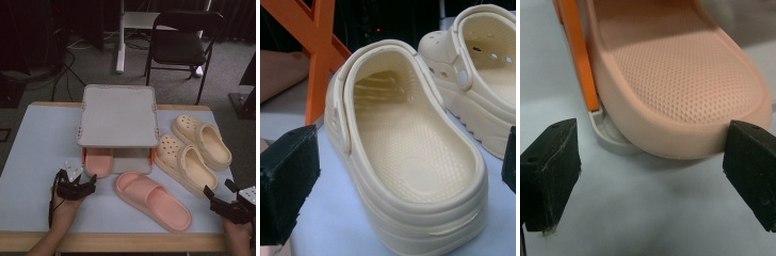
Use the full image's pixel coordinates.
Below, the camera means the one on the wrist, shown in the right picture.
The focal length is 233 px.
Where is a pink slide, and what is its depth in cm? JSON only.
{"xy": [677, 80], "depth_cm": 12.1}
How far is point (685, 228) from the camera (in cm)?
11.3
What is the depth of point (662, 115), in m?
0.11
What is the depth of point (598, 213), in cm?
11.8
